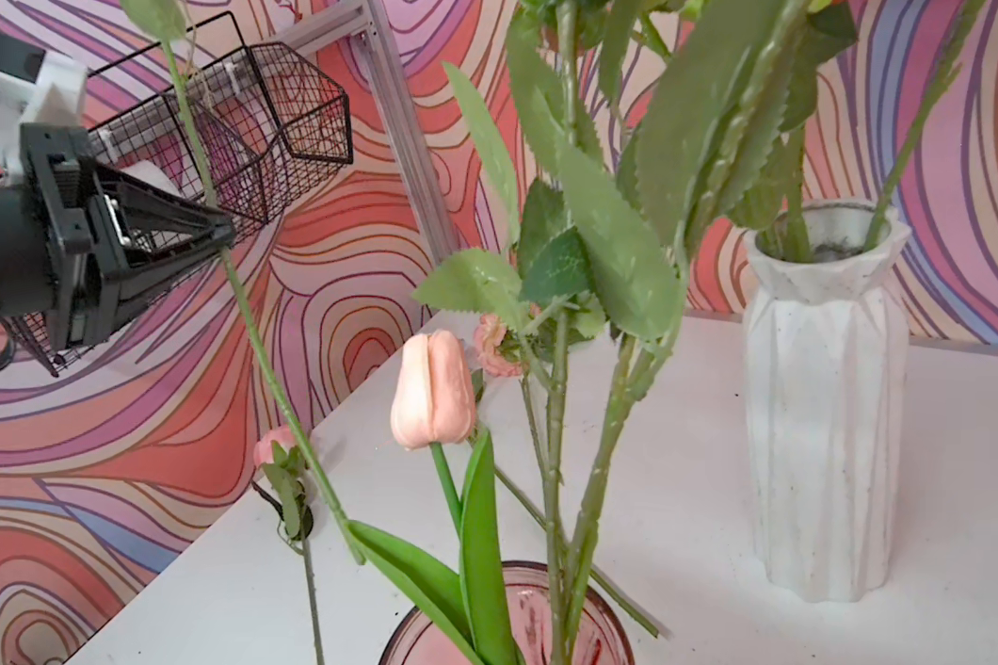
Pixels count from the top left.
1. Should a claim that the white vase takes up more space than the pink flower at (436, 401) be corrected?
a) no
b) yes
a)
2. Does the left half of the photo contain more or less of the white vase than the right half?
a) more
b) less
b)
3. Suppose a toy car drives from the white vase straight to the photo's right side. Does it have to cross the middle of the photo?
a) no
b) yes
a)
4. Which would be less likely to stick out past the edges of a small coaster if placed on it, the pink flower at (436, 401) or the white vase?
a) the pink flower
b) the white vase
a)
